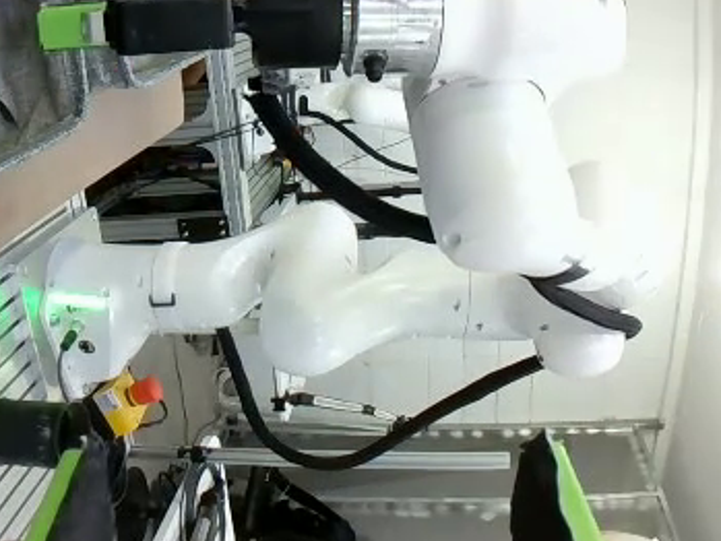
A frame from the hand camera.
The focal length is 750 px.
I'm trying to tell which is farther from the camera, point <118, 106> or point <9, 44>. Point <118, 106>.
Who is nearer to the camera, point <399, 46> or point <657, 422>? Point <399, 46>.
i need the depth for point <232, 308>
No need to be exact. 89 centimeters.
